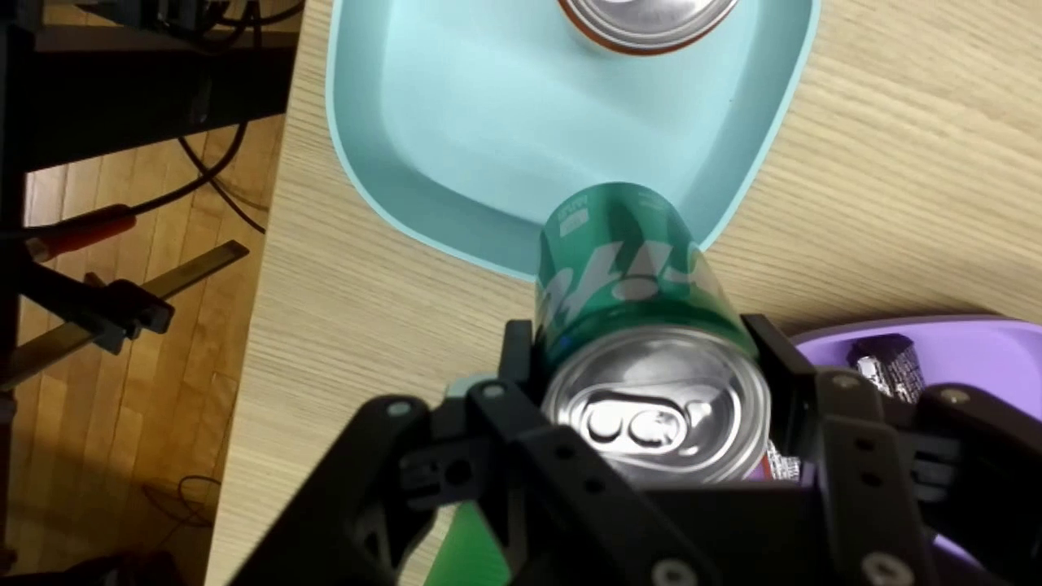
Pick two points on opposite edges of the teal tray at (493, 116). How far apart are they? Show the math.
Physical size ≈ 18.6 cm
Opposite edges: (333, 139), (772, 139)
Size in the image = 772 - 333 = 439 px
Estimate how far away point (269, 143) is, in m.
1.05
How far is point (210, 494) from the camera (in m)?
1.38
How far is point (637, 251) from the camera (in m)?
0.16
